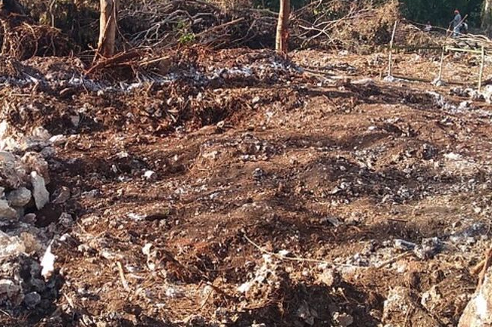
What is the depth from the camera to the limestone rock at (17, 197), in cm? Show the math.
Edge pixels: (6, 197), (31, 197)
Physical size across the view ~ 16.0 cm
Size in pixels = 31 - 6 = 25 px
Focal length ~ 670 px
Depth = focal length * physical size / size in pixels = 670 * 16.0 / 25 = 428.8 cm
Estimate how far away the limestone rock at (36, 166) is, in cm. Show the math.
Edge pixels: (21, 157), (48, 171)
Physical size across the view ~ 20.8 cm
Size in pixels = sqrt((48 - 21)**2 + (171 - 157)**2) = 30 px
Depth = focal length * physical size / size in pixels = 670 * 20.8 / 30 = 464.5 cm
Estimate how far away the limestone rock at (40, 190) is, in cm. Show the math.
Edge pixels: (33, 170), (43, 207)
Physical size across the view ~ 24.9 cm
Size in pixels = sqrt((43 - 33)**2 + (207 - 170)**2) = 38 px
Depth = focal length * physical size / size in pixels = 670 * 24.9 / 38 = 439.0 cm
